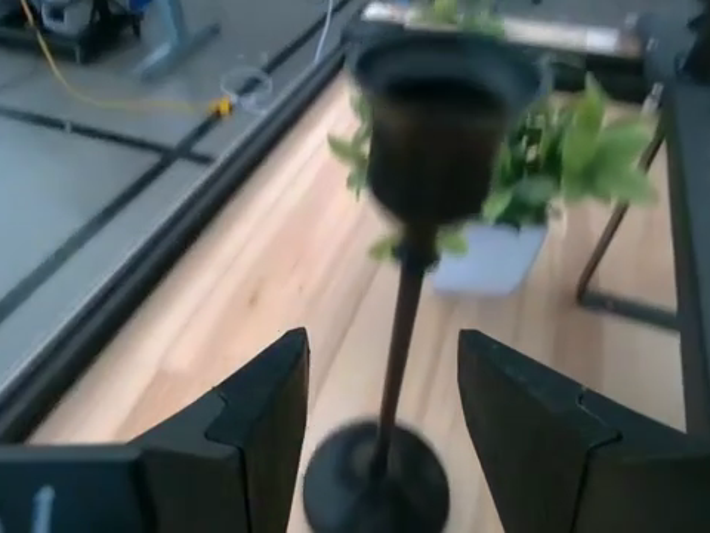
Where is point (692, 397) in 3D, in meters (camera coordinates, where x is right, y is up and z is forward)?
(0.082, -0.032, 0.117)

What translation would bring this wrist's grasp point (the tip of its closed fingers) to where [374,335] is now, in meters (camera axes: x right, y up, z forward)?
(0.005, -0.021, 0.178)

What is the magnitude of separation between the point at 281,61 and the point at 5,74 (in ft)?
4.487

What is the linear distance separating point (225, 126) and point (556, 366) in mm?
1976

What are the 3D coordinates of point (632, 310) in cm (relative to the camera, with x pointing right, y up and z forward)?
(17.4, -2.7, 30.2)

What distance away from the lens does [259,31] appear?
268.3 centimetres

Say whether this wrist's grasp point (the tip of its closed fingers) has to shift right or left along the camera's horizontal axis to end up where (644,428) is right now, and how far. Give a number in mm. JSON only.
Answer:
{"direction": "right", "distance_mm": 30}

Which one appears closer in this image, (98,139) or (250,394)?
(250,394)

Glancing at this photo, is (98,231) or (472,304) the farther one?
(98,231)

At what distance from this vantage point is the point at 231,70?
2.375 meters

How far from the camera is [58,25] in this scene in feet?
7.474

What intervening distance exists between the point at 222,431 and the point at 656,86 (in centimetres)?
52.5

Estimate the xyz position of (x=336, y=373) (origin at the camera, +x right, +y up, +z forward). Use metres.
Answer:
(-0.011, -0.061, 0.270)

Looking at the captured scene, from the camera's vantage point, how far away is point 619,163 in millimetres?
201

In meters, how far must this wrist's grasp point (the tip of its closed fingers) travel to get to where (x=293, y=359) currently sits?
0.029

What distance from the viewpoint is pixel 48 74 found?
91.25 inches

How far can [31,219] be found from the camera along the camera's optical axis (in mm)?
1605

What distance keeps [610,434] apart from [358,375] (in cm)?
21.4

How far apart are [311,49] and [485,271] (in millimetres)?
2554

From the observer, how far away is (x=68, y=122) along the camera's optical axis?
2.029 meters

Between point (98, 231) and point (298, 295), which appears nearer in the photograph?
point (298, 295)

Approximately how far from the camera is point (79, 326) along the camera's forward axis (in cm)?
27.3

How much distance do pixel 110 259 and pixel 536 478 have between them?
161.1 cm

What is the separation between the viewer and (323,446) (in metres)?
0.237

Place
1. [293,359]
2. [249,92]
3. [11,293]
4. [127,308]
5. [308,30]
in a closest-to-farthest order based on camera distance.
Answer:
[293,359]
[127,308]
[11,293]
[249,92]
[308,30]

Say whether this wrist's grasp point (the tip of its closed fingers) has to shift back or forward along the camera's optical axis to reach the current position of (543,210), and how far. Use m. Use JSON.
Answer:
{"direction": "forward", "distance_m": 0.107}

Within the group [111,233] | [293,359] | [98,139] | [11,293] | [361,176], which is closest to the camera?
[293,359]
